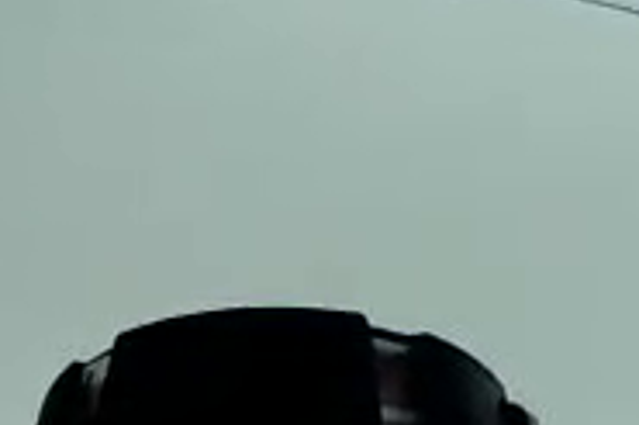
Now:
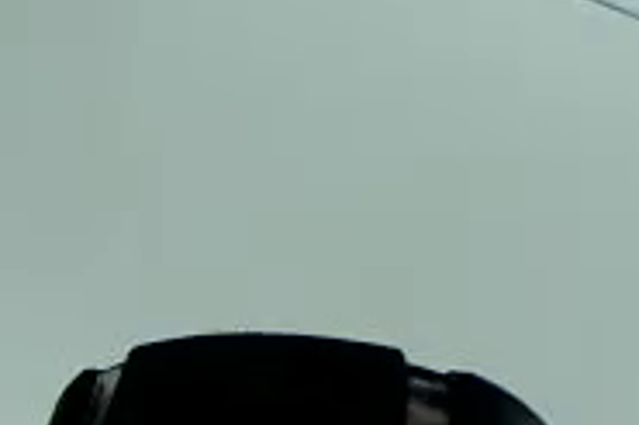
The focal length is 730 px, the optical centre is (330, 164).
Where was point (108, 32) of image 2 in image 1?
[63, 75]
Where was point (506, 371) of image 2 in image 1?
[482, 347]
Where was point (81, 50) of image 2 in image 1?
[38, 94]
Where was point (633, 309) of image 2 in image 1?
[605, 274]
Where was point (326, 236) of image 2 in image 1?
[291, 240]
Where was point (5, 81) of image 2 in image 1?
out of view
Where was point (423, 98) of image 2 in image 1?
[374, 100]
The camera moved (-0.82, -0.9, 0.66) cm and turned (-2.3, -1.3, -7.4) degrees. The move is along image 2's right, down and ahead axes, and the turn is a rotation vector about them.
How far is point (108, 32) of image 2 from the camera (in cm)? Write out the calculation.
In image 1: (63, 75)
Lens distortion: too large to triangulate
Depth by eye ≈ 26.9 cm
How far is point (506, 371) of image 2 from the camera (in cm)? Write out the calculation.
In image 1: (482, 347)
Lens distortion: too large to triangulate
Depth by eye ≈ 20.3 cm
